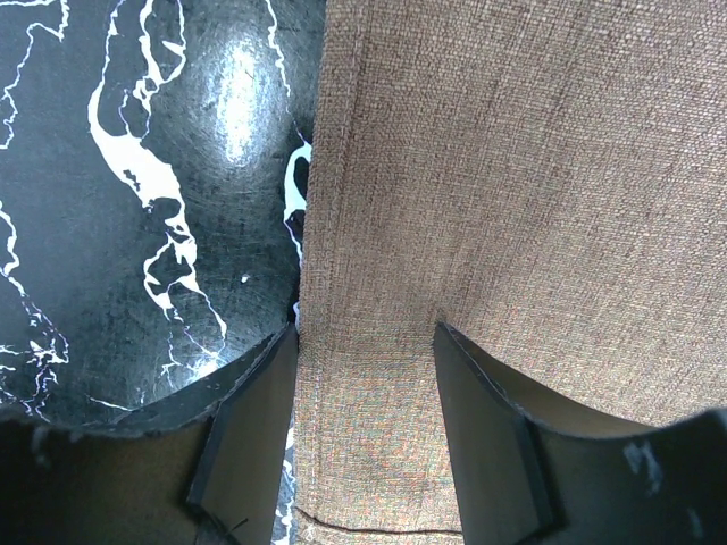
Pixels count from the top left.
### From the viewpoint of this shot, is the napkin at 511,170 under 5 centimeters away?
nope

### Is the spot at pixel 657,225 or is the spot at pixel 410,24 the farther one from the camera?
the spot at pixel 657,225

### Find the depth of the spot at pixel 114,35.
11.1 centimeters

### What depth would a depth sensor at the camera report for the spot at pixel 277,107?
12.0 centimeters

